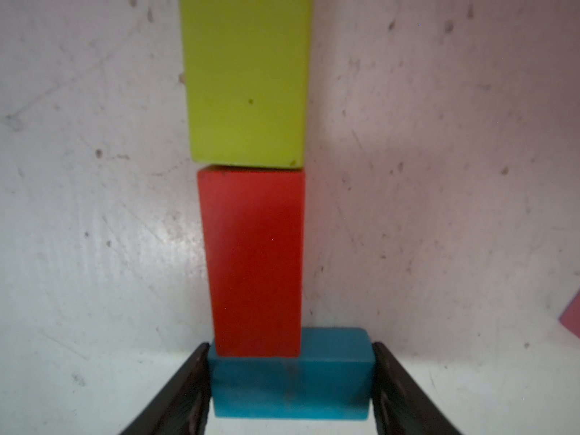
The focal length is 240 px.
<question>How far off is the yellow-green block near (247, 82) from the surface at (578, 113)?
A. 0.099 m
B. 0.048 m
C. 0.203 m</question>
<answer>A.</answer>
<question>How far off is the red block near (256, 259) from the table near (71, 264)?
A. 0.045 m
B. 0.072 m</question>
<answer>B.</answer>
<question>How far off is the surface at (560, 74) from the blue block near (289, 392)?
A. 0.128 m
B. 0.223 m</question>
<answer>A.</answer>
